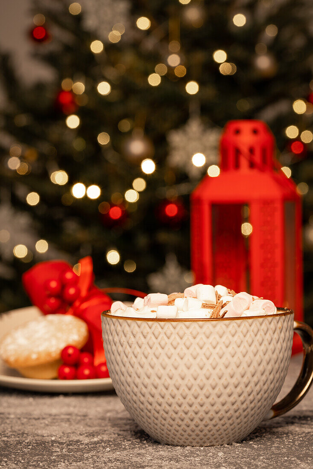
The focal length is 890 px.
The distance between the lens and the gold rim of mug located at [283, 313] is 0.50 metres.
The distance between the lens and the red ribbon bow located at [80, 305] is 0.69 metres.
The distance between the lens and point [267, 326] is 0.49 metres.
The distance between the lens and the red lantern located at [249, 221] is 0.82 metres.
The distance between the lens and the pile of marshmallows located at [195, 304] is 0.49 metres.
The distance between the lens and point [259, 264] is 0.77 metres.
